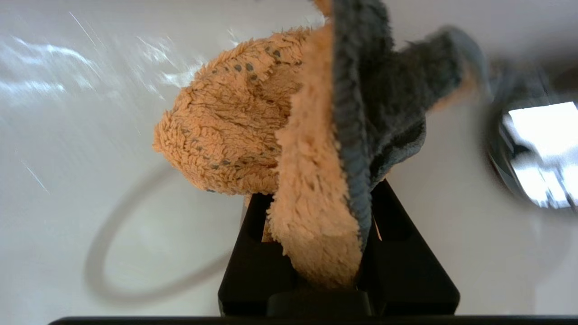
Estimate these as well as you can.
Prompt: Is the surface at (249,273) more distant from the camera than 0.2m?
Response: nope

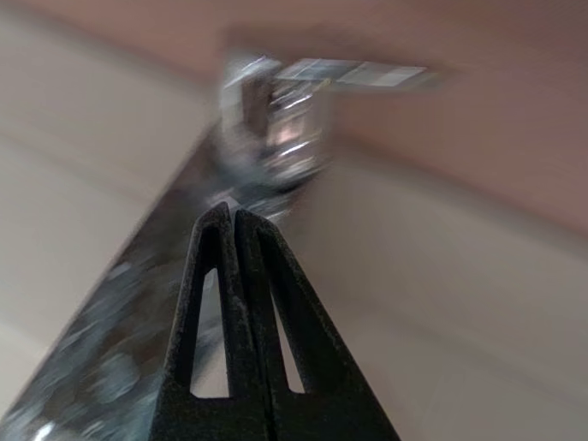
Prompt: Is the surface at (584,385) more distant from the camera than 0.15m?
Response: yep

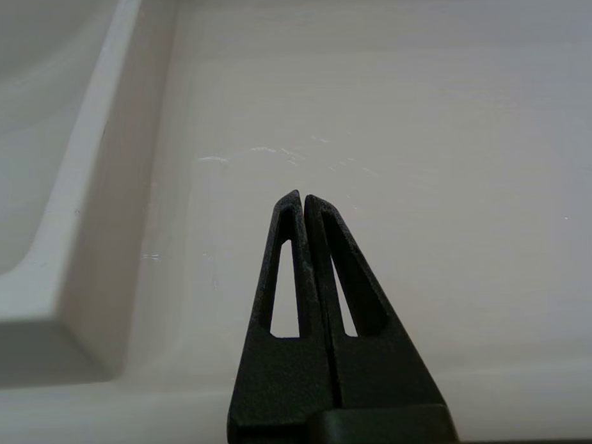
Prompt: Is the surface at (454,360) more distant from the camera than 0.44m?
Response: nope

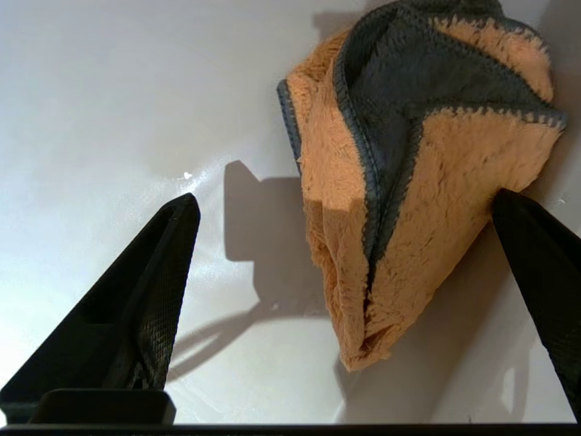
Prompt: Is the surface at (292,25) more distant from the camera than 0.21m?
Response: nope

